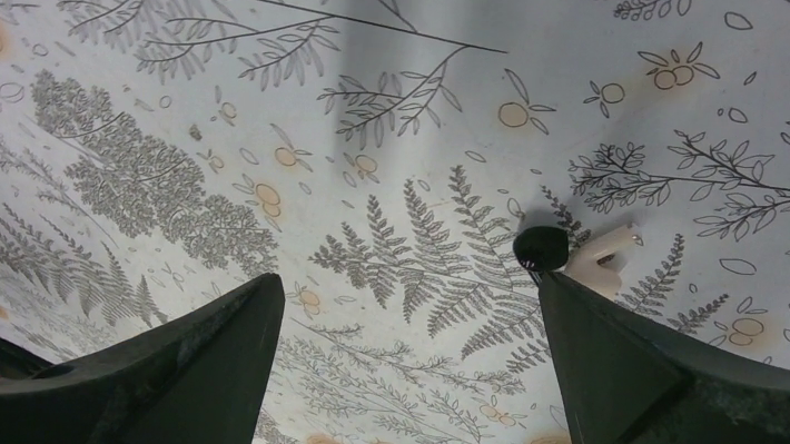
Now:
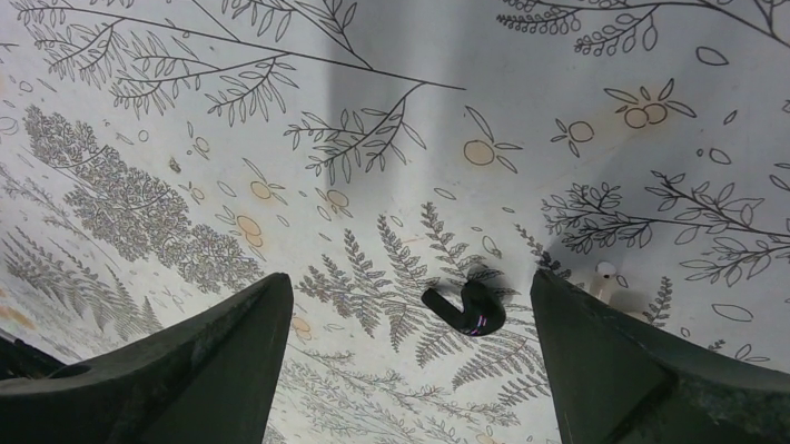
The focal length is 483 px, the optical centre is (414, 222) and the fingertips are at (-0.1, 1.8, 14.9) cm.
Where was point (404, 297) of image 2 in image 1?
[422, 264]
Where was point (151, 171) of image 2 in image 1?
[169, 139]
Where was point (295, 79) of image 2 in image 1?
[337, 42]
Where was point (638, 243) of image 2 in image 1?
[656, 201]
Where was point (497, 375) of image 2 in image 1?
[508, 341]
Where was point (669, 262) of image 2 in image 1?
[684, 218]
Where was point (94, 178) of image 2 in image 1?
[102, 148]
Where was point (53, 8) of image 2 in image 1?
out of view
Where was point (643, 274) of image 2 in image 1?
[659, 231]
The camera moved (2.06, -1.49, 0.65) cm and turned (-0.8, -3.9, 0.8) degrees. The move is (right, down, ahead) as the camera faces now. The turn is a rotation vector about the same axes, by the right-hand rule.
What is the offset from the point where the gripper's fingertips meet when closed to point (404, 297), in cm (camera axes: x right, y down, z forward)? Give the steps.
Same point in image 1: (422, 264)
Lens distortion: small
Corrected for the turn = (422, 264) rotated by (0.8, 3.9, -0.8) degrees = (455, 257)
Shift in x = 455 - 404 = 51 px
Pixels from centre = 455 - 414 = 41 px
Depth = (focal length * move right - pixels from centre * move ahead) / shift = (483 * 2.06 - 41 * 0.65) / 51 = (994.98 - 26.65) / 51 = 968.33 / 51 = 19.0 cm
Right of the camera = (x - centre x) * depth / focal length = (404 - 414) * 19.0 / 483 = -0.4 cm
Down from the camera = (y - centre y) * depth / focal length = (297 - 222) * 19.0 / 483 = 3.0 cm
Offset = (right, down, depth) - fingertips = (-0.4, 3.0, 19.0) - (-0.1, 1.8, 14.9) = (-0.3, 1.2, 4.1) cm
Between the fingers? no
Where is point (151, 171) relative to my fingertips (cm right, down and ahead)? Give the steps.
Same point in image 1: (169, 139)
Lens distortion: small
Corrected for the turn = (169, 139) rotated by (0.8, 3.9, -0.8) degrees = (207, 138)
Shift in x = 207 - 151 = 56 px
Pixels from centre = 207 - 414 = -207 px
Depth = (focal length * move right - pixels from centre * move ahead) / shift = (483 * 2.06 - (-207) * 0.65) / 56 = (994.98 - (-134.55)) / 56 = 1129.53 / 56 = 20.2 cm
Right of the camera = (x - centre x) * depth / focal length = (151 - 414) * 20.2 / 483 = -11.0 cm
Down from the camera = (y - centre y) * depth / focal length = (171 - 222) * 20.2 / 483 = -2.1 cm
Offset = (right, down, depth) - fingertips = (-11.0, -2.1, 20.2) - (-0.1, 1.8, 14.9) = (-10.9, -3.9, 5.3) cm
Between the fingers? no
